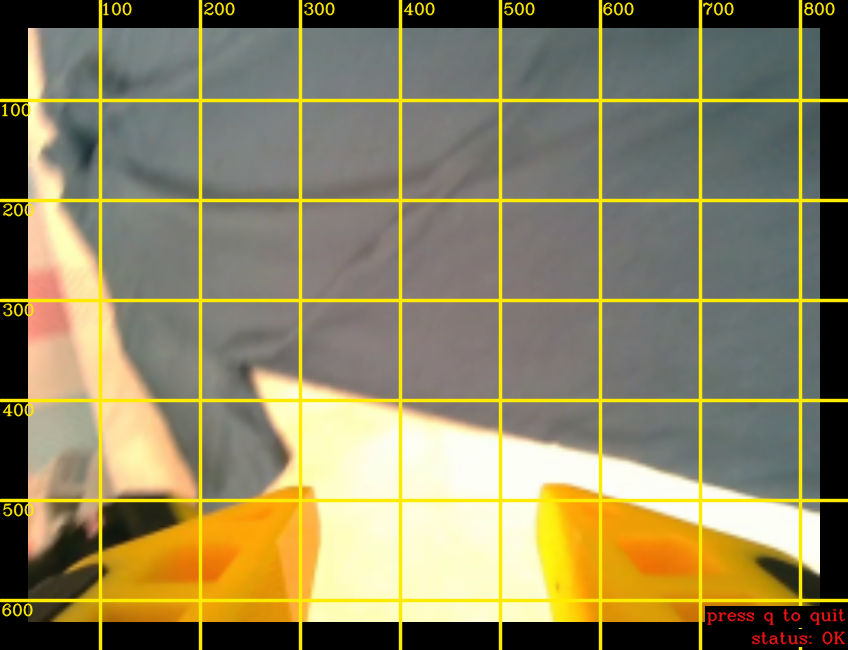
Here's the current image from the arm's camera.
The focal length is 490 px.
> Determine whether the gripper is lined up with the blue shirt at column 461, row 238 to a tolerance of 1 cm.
No
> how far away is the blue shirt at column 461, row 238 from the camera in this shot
22.3 cm.
